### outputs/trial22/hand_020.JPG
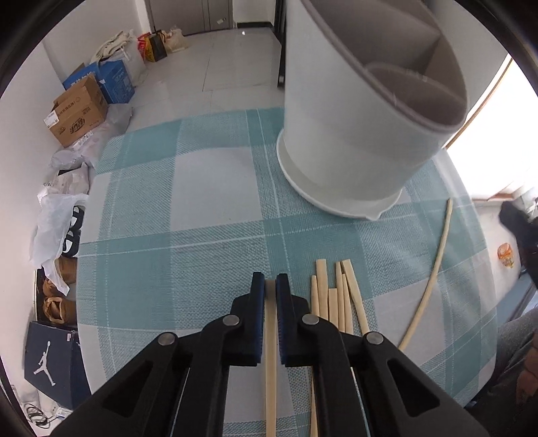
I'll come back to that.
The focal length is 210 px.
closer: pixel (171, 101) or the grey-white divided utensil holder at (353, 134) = grey-white divided utensil holder at (353, 134)
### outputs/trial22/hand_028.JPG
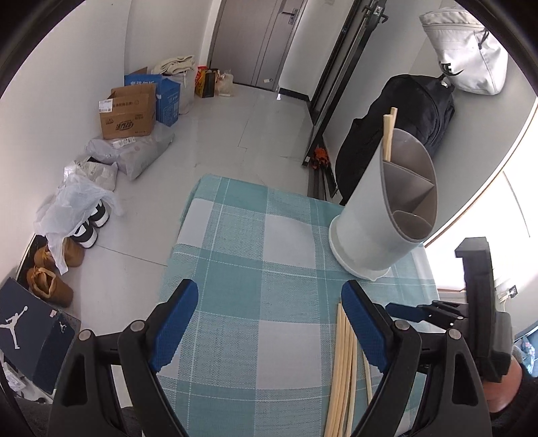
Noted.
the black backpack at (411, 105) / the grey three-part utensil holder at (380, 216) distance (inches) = 14.8
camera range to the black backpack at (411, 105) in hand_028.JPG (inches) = 13.0
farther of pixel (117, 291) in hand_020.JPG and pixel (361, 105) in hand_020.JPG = pixel (117, 291) in hand_020.JPG
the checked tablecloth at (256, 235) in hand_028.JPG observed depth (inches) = 10.0
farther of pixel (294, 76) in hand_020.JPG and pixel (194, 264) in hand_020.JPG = pixel (194, 264) in hand_020.JPG
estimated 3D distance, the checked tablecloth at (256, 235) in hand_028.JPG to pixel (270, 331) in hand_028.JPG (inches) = 4.6
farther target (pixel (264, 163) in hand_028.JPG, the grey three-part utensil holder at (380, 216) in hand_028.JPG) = pixel (264, 163) in hand_028.JPG
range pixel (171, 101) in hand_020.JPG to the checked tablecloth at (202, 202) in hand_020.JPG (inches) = 39.1
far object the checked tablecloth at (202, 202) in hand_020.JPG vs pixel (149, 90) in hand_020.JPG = pixel (149, 90) in hand_020.JPG
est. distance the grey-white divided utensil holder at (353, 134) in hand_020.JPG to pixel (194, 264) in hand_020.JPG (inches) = 4.9
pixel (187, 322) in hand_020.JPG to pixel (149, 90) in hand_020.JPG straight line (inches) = 51.0
